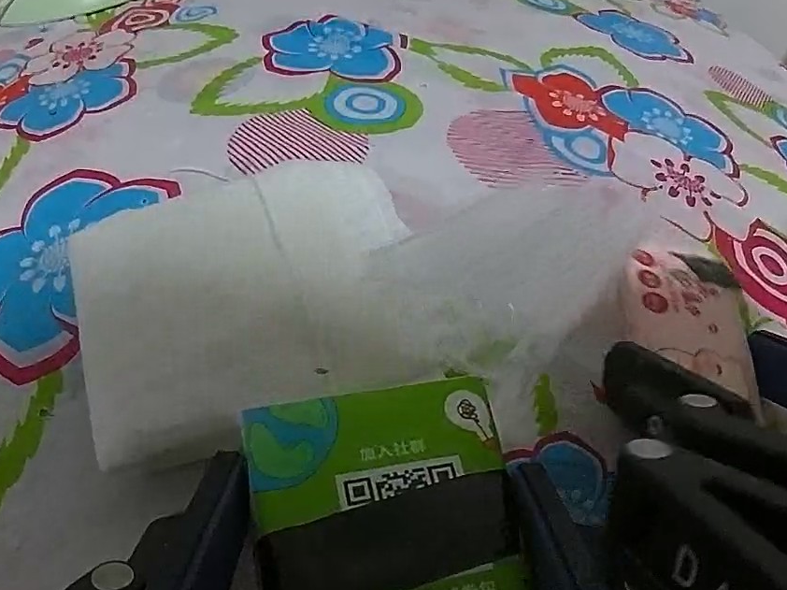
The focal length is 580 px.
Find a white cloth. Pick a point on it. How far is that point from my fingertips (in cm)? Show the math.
Where the fingertips would meet: pixel (373, 471), depth: about 13.1 cm
White cloth: pixel (220, 302), depth: about 12.8 cm
Forward = object depth - fingertip depth = 12.8 - 13.1 = -0.3 cm
Right of the fingertips: about -3.5 cm
Down from the fingertips: about -3.9 cm
Total distance = sqrt(forward^2 + right^2 + down^2) = sqrt((-0.3)^2 + (-3.5)^2 + (-3.9)^2) = 5.2 cm
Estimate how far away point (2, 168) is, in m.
0.201
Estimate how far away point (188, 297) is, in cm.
12.8
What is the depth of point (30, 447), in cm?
12.7
